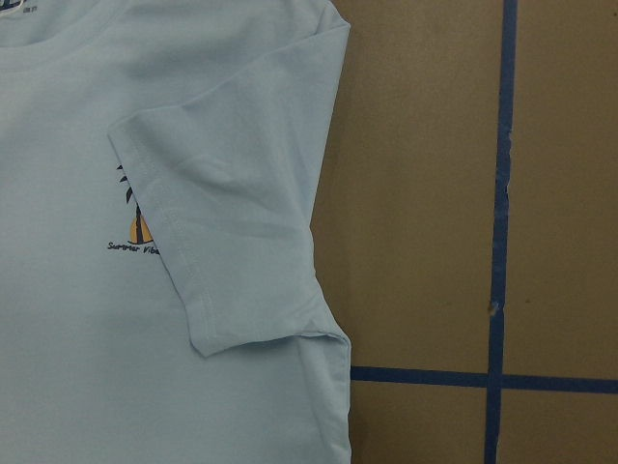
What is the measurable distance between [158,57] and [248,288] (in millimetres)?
182

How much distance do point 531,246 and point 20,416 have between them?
38.3cm

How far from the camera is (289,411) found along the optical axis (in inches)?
12.40

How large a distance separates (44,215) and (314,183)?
0.646 feet

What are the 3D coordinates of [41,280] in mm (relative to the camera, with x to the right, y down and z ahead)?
(-194, 36, 321)

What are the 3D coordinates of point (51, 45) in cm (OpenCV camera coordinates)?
(-19.3, -13.8, 33.2)

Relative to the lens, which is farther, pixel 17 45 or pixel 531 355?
pixel 17 45

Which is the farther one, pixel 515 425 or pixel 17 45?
pixel 17 45

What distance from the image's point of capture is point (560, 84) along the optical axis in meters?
0.319

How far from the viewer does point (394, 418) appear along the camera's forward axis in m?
0.313

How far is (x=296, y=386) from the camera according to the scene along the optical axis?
1.034 ft

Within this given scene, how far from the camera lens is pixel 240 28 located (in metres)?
0.329

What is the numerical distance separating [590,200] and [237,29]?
282 mm

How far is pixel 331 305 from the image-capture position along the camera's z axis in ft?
1.050

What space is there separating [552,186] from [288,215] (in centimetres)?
18.9

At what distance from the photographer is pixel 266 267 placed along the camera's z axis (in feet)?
1.048

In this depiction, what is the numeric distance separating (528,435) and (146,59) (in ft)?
1.258

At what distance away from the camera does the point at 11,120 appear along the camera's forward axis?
0.330 metres

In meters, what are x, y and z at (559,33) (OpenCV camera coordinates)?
(0.180, -0.142, 0.321)

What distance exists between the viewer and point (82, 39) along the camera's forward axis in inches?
13.04
